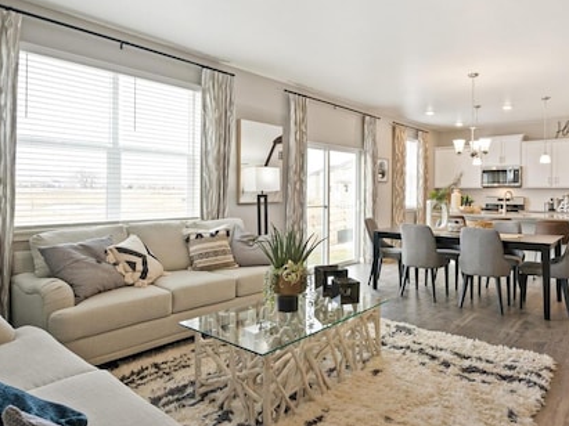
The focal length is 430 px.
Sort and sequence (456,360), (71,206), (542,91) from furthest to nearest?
(542,91) > (71,206) > (456,360)

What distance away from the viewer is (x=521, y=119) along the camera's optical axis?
322 inches

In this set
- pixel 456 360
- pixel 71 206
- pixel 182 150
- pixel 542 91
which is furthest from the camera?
pixel 542 91

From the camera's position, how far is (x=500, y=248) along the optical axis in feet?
14.1

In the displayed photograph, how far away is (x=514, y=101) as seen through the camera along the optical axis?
6.54 m

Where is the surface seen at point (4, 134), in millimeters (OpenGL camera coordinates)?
(-2069, 582, -3195)

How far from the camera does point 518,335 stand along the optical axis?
365 cm

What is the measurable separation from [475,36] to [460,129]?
6.06 m

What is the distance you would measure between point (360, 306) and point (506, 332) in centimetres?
166

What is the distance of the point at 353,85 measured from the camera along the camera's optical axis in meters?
5.80

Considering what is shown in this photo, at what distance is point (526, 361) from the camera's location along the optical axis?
305 centimetres

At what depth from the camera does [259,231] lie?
17.3 ft

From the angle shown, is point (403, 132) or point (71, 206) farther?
point (403, 132)

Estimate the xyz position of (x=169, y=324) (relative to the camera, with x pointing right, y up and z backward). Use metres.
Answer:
(-0.84, -0.81, -3.23)

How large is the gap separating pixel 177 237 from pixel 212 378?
66.5 inches

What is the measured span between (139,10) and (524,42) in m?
3.45

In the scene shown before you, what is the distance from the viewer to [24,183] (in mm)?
3471

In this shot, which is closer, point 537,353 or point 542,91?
point 537,353

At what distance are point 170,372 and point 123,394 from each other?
1.19 meters

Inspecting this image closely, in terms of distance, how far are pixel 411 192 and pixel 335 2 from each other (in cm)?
630

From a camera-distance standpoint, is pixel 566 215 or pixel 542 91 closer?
pixel 542 91

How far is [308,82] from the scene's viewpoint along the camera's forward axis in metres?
5.72

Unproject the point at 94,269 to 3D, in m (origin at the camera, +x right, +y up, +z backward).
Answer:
(-1.35, -0.39, -3.11)
